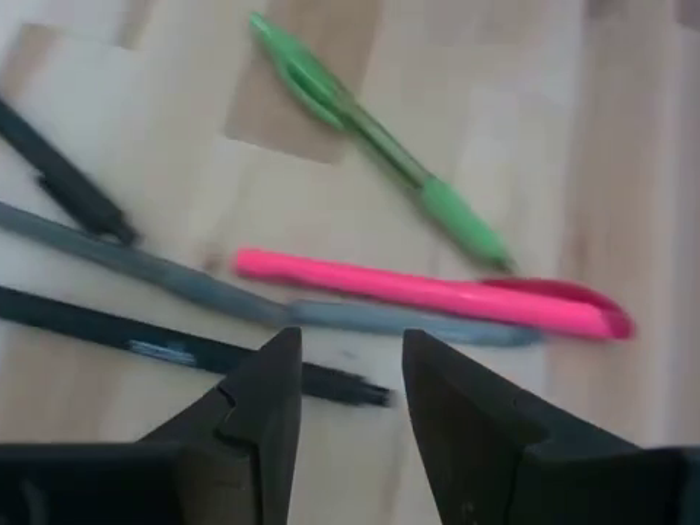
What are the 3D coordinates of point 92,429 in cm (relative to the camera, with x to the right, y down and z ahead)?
(-7.9, 5.1, 13.8)

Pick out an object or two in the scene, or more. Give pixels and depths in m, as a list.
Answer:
- pink marker [426, 292]: 0.161 m
- grey pen [104, 250]: 0.149 m

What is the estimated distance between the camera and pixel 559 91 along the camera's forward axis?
0.20 meters

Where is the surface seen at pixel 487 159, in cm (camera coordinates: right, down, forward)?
(5.3, -4.0, 19.0)

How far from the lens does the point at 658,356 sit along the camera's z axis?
0.584 ft

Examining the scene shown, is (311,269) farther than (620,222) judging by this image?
No

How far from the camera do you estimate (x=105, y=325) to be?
0.14m

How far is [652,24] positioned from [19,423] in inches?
11.65

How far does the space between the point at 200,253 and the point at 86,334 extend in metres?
0.04

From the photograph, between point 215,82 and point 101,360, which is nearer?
point 101,360

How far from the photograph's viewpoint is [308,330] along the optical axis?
0.16 meters

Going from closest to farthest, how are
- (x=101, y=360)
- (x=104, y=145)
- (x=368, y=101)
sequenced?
(x=101, y=360) < (x=104, y=145) < (x=368, y=101)

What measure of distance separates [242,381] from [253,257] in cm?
8.4

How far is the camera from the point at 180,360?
145 millimetres

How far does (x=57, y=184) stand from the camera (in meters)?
0.15

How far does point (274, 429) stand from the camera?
0.07 meters

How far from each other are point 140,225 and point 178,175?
23 mm

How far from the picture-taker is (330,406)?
6.02 inches
